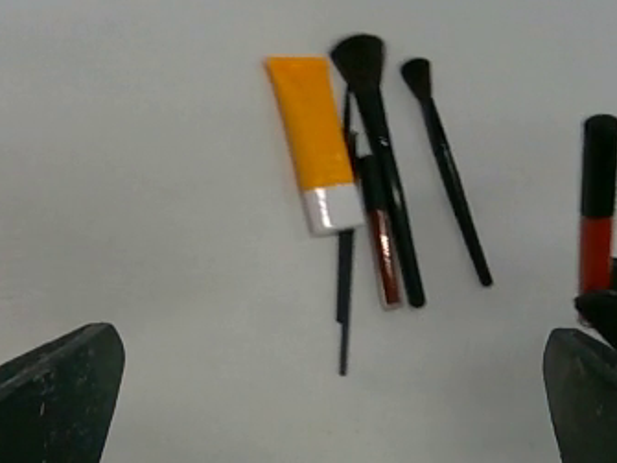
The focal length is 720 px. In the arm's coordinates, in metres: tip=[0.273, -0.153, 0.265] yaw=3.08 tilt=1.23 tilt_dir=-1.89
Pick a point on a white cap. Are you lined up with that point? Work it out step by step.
White cap: pixel (332, 207)
Where the gripper would land if lowered vertically: (46, 402)
Offset right in the picture ≈ 0.149 m
Offset up in the picture ≈ 0.124 m
Picture right, in the arm's axes = (cos(yaw), sin(yaw)) = (cos(3.08), sin(3.08)) = (-0.998, 0.062)
Picture up, in the arm's axes = (-sin(yaw), cos(yaw)) = (-0.062, -0.998)
Move = offset right × picture right + offset up × picture up = 0.149 × (-0.998, 0.062) + 0.124 × (-0.062, -0.998) = (-0.156, -0.115) m
New position = tip + move = (0.273, -0.153) + (-0.156, -0.115) = (0.117, -0.268) m
Distance to move = √((-0.156)² + (-0.115)²) = 0.194 m
Lined up (within 0.02 m)? 0.194 ≥ 0.02, so no
